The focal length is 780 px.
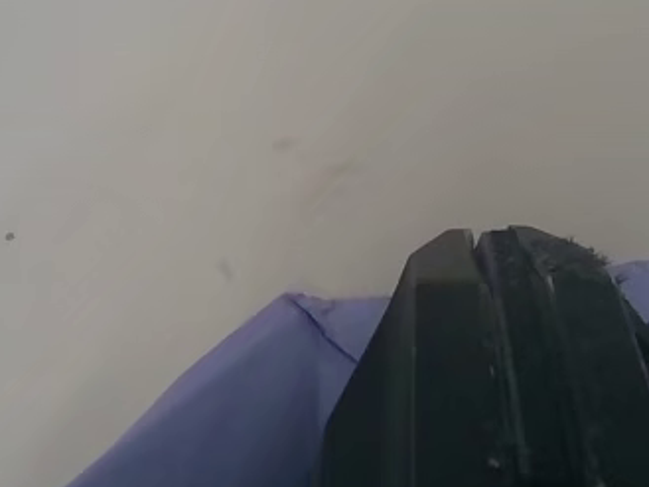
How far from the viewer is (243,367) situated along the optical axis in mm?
99

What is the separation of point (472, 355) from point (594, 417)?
0.011 m

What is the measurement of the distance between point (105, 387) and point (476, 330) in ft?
0.184

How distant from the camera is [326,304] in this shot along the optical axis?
105mm

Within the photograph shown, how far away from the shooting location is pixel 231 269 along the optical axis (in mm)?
113

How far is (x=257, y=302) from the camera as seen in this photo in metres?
0.108

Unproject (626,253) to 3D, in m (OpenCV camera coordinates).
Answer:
(0.041, 0.002, 0.103)

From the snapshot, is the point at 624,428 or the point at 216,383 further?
the point at 216,383

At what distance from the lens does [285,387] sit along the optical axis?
0.304 feet

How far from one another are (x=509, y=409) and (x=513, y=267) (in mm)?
18

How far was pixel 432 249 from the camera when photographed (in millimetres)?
81

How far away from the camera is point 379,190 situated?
0.116 meters

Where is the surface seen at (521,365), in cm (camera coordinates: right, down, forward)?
(1.6, 1.0, 6.2)

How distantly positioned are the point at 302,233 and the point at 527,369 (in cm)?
5.7

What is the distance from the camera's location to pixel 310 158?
0.403 feet

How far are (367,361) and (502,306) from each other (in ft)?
0.044

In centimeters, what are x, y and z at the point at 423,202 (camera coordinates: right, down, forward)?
(1.4, -0.6, 11.3)

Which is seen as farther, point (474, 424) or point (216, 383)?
point (216, 383)

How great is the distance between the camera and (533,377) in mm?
61
